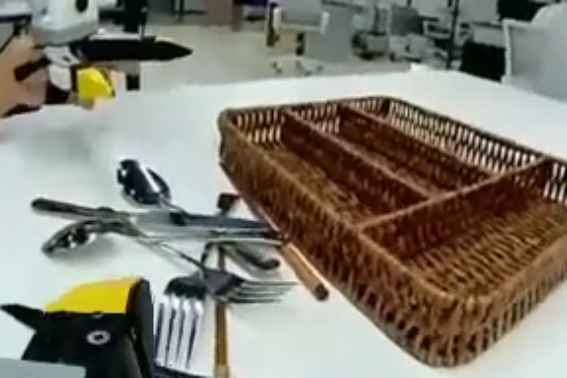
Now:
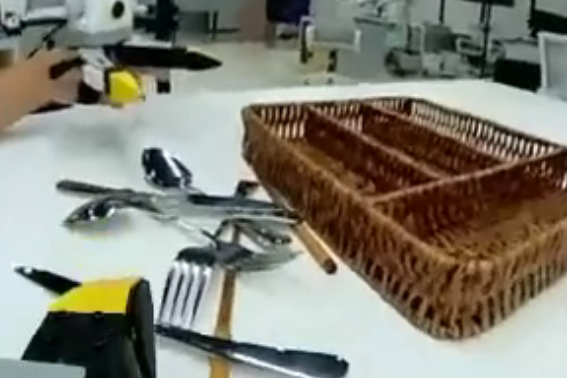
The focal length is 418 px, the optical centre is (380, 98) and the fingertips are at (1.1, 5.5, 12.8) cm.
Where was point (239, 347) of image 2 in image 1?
out of view
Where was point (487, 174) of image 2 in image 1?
[473, 189]
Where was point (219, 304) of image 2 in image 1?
[213, 342]
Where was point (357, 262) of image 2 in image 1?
[348, 287]
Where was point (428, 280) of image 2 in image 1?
[425, 313]
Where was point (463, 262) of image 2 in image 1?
[462, 298]
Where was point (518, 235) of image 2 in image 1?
[505, 252]
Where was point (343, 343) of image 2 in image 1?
[342, 377]
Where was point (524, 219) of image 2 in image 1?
[509, 232]
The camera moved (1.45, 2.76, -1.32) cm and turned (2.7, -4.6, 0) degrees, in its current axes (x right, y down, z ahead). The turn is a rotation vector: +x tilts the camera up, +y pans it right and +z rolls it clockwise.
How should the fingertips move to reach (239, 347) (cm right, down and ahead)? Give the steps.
Same point in image 1: out of view, so can't triangulate
Estimated depth ~ 16.7 cm
Right of the camera ~ -6.8 cm
Down from the camera ~ 12.0 cm
From the fingertips = (right, down, depth) - fingertips = (-6.8, 12.0, 16.7) - (1.1, 5.5, 12.8) = (-7.9, 6.5, 3.9) cm
Between the fingers? no
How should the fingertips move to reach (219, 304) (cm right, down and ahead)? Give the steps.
Same point in image 1: (213, 342)
Lens distortion: too large to triangulate
Estimated depth ~ 21.2 cm
Right of the camera ~ -9.6 cm
Down from the camera ~ 12.2 cm
From the fingertips = (right, down, depth) - fingertips = (-9.6, 12.2, 21.2) - (1.1, 5.5, 12.8) = (-10.7, 6.7, 8.4) cm
Between the fingers? no
